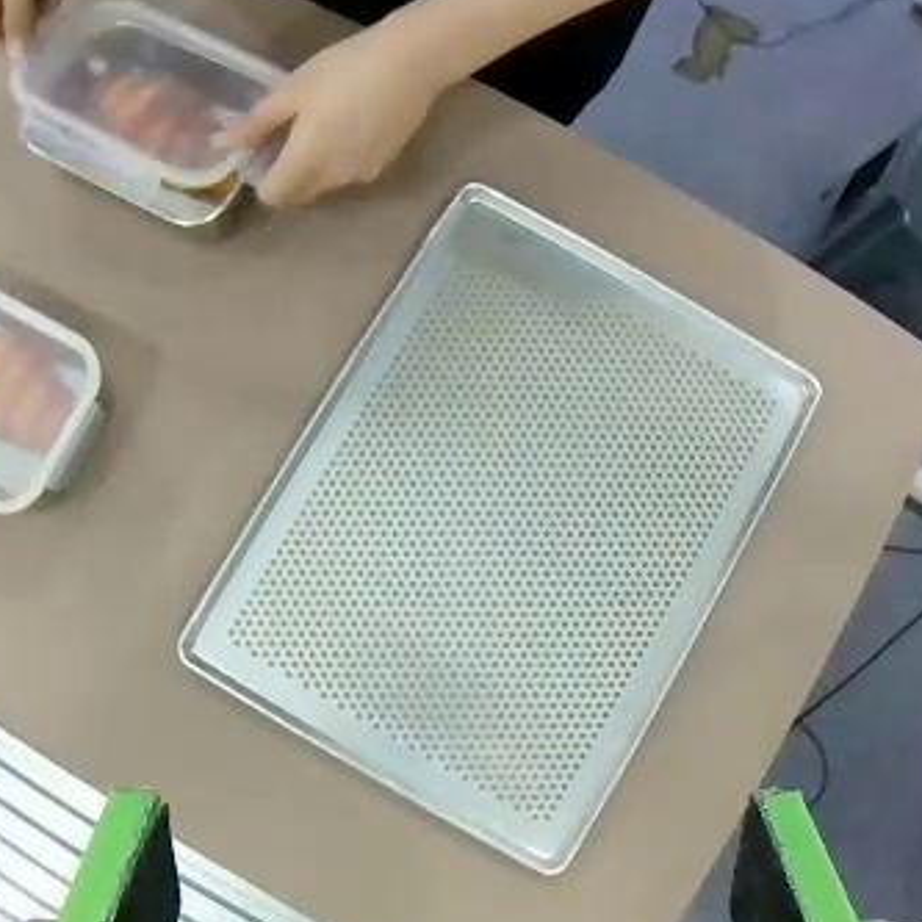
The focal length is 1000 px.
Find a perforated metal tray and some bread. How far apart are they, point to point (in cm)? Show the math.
Perforated metal tray: pixel (477, 571), depth ~ 68.8 cm
Bread: pixel (1, 383), depth ~ 65.3 cm
Offset across the image ~ 36.1 cm
Depth offset = 68.8 - 65.3 = 3.5 cm
Straight-line distance = sqrt(offset across the image**2 + depth offset**2) = sqrt(36.1**2 + 3.5**2) = 36.3 cm
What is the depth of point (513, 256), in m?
0.715
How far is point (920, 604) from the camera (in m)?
1.590
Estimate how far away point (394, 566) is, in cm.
68.7
